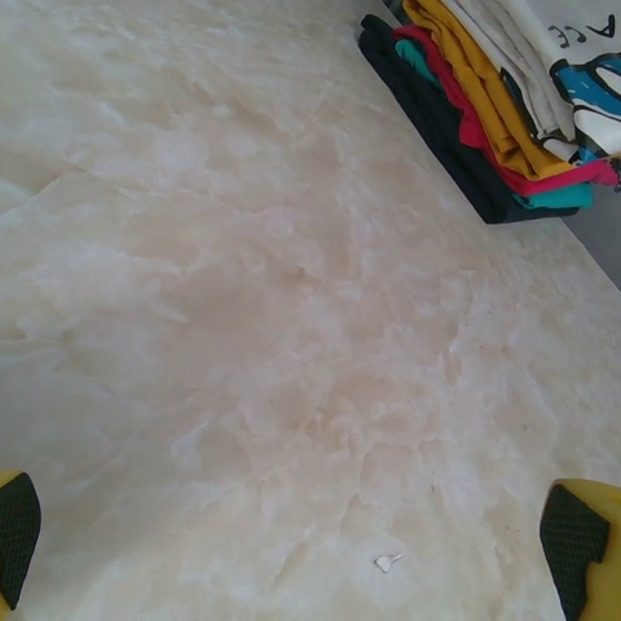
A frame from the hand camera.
**In gripper-forward terms, how far away is the tiny white scrap at column 388, row 562 from the tips? Reply in plain English.**
About 8.6 cm along the axis.

**Relative to the TCP, is the tiny white scrap at column 388, row 562 off to the right? Reply YES or NO.**
YES

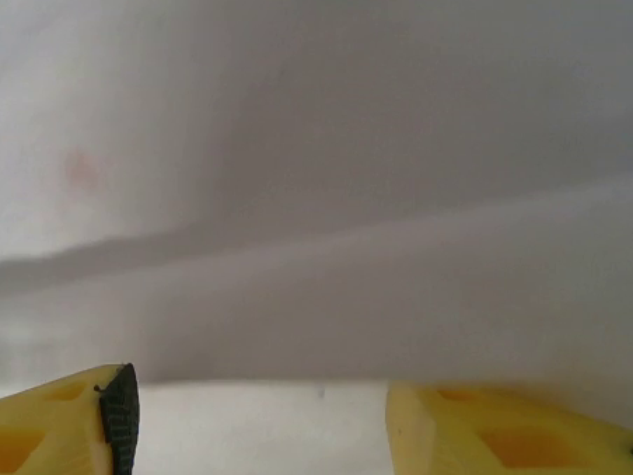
**In gripper-forward terms, how far away is the white cloth at column 342, row 94 from the tips? Reply in plain English.**
About 1.8 cm along the axis.

**Relative to the TCP, is the white cloth at column 342, row 94 off to the right? Reply YES or NO.**
YES

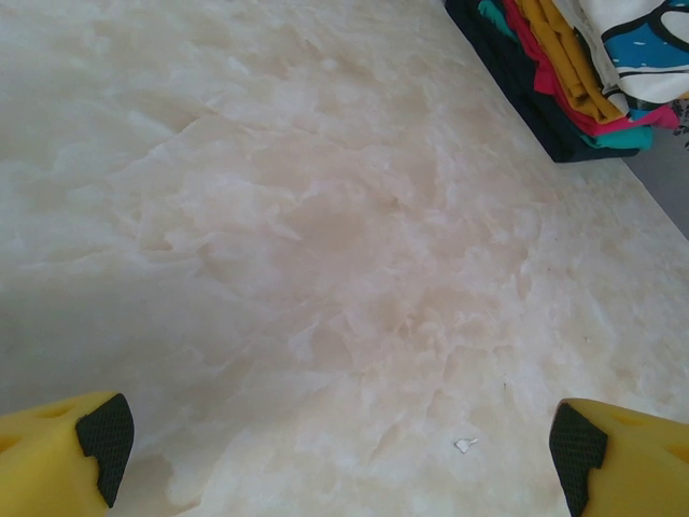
**In gripper-forward terms, how far away is the white shirt at column 646, row 32 from the tips? Reply in plain English.**
About 33.5 cm along the axis.

**Relative to the TCP, is the white shirt at column 646, row 32 off to the right? Reply YES or NO.**
YES

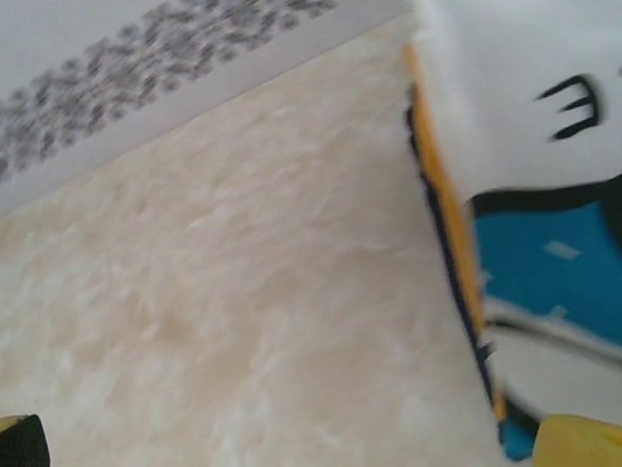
**In gripper-forward terms, how far away is the white t-shirt at column 567, row 135 from the tips? Reply in plain English.**
About 9.5 cm along the axis.

**Relative to the TCP, is the white t-shirt at column 567, row 135 off to the right? Reply YES or NO.**
YES

